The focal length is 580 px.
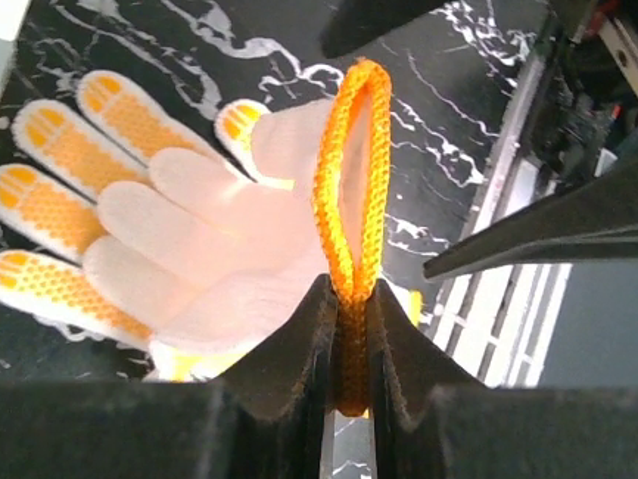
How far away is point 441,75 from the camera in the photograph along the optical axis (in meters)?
0.387

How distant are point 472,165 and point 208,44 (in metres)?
0.189

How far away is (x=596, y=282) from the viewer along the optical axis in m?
0.423

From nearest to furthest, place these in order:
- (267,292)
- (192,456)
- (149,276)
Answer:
1. (192,456)
2. (149,276)
3. (267,292)

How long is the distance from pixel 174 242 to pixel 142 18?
0.403ft

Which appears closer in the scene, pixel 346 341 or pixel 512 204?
pixel 346 341

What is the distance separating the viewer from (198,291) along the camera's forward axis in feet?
0.964

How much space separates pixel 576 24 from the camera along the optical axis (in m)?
0.172

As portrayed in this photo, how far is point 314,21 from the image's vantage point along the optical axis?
1.151 feet

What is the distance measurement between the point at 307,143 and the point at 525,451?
0.967 ft

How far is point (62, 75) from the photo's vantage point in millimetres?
288

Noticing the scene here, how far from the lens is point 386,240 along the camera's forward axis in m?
0.354

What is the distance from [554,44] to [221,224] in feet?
1.006

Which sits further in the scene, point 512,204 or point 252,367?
point 512,204

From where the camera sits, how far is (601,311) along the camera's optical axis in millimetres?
422

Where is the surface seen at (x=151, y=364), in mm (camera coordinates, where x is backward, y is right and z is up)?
(-291, -82, -61)

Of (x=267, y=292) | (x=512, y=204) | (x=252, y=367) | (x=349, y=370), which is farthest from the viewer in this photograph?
(x=512, y=204)

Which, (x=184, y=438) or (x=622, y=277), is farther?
(x=622, y=277)

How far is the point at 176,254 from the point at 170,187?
3.4 centimetres

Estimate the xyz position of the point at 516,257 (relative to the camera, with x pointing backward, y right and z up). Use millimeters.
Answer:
(-159, 55, -5)

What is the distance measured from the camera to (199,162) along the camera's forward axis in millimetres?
299

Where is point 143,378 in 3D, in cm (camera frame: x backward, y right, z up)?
(-28.9, -8.5, -6.7)

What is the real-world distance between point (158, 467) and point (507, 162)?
1.325 ft
